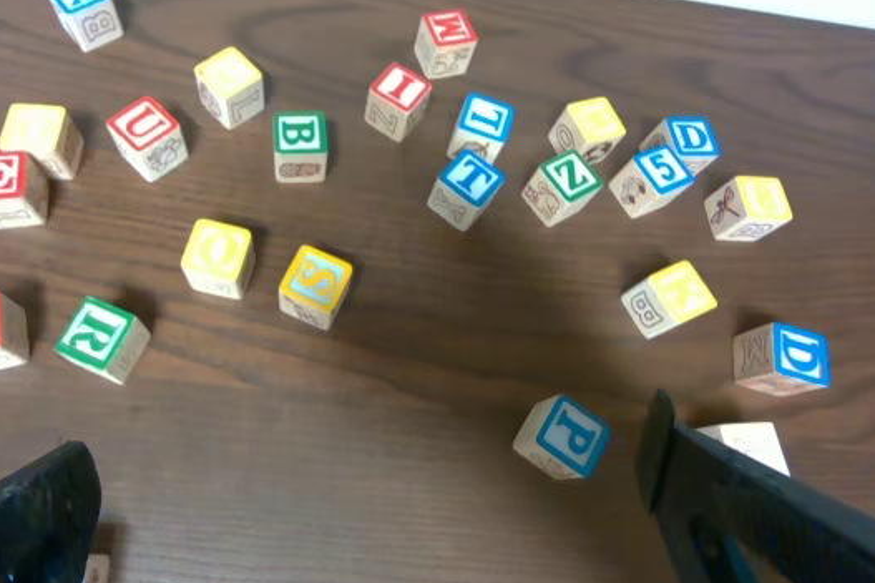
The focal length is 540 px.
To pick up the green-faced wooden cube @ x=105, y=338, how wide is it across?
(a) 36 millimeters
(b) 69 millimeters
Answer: a
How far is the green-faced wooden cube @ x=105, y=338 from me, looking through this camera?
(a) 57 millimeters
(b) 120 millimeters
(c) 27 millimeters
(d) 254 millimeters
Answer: d
